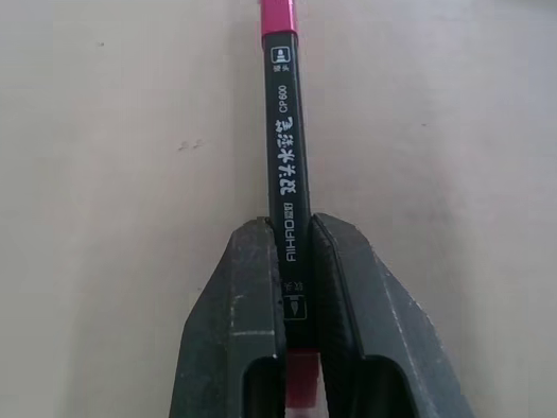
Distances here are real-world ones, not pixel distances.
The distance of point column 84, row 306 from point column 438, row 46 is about 12.2 centimeters.
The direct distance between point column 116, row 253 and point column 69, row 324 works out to 2.0 centimeters.
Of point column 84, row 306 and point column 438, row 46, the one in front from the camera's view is point column 84, row 306.
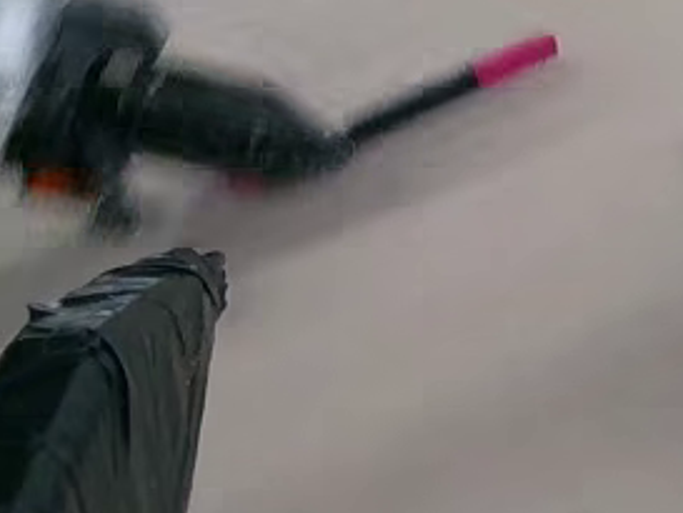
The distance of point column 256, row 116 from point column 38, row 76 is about 6.3 centimeters.
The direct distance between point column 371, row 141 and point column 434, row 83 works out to 3.1 centimeters.
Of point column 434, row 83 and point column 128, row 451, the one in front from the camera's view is point column 128, row 451.
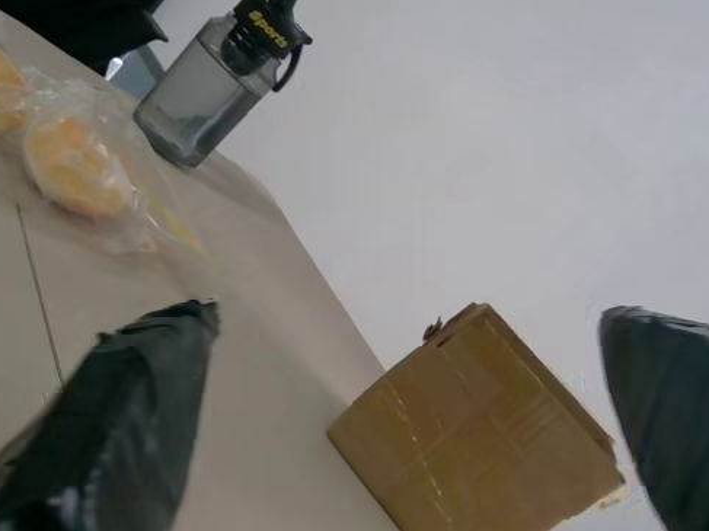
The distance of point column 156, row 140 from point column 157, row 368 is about 52.3 centimeters.
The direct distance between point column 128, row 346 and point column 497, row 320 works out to 32.6 centimeters.
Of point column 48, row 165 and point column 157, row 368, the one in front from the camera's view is point column 157, row 368.
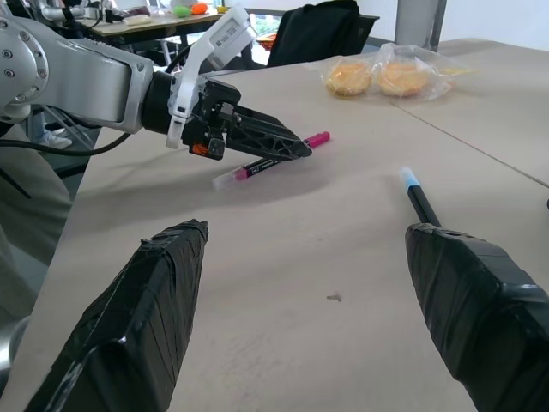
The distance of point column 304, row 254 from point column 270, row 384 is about 8.8 centimeters.
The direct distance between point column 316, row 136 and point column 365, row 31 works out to 61.5 centimeters.
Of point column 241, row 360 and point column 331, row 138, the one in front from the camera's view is point column 241, row 360.
